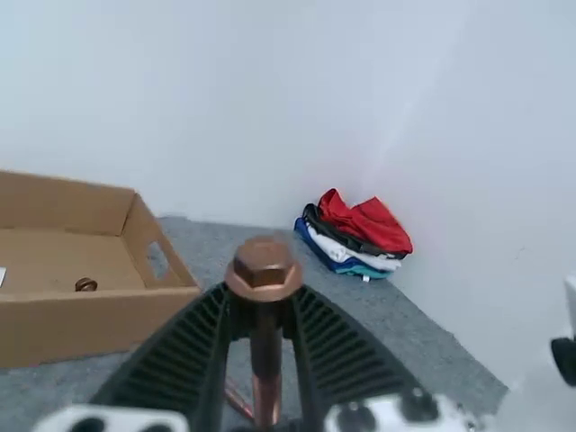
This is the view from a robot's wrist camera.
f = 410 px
Question: How far apart are point (x=281, y=21) and the bolt near (x=264, y=269) in real space, point to point?
Answer: They're about 52.9 cm apart.

Question: Based on this photo, what's the distance between point (x=500, y=220) and point (x=188, y=127)?
Answer: Looks like 50.9 cm.

Question: From where the camera stands, is point (x=188, y=127) or the bolt near (x=264, y=269) closer?
Answer: The bolt near (x=264, y=269).

